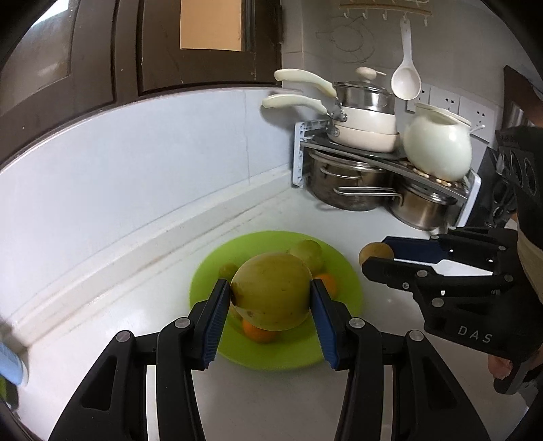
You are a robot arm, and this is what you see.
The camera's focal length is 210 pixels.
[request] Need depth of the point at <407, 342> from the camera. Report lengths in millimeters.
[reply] 58 mm.
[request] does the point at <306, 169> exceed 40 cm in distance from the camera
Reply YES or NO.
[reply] YES.
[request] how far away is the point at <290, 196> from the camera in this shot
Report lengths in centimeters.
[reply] 49.1 cm.
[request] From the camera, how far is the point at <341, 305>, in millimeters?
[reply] 92 mm.
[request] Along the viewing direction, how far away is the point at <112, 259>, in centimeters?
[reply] 25.4 cm.
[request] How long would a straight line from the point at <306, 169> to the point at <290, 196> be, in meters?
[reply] 0.088 m.
